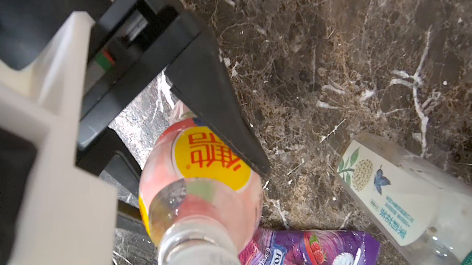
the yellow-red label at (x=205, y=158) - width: 21 mm
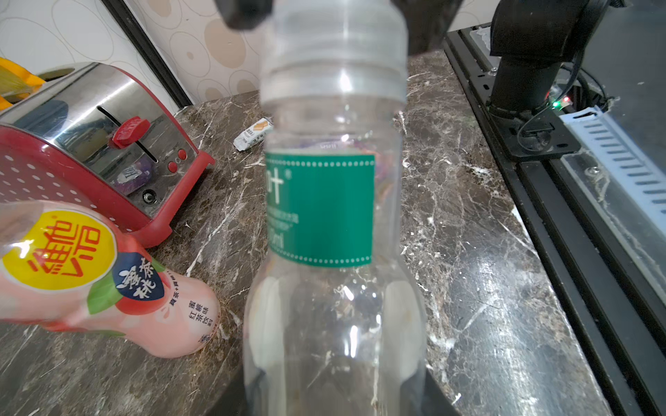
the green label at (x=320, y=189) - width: 30 mm
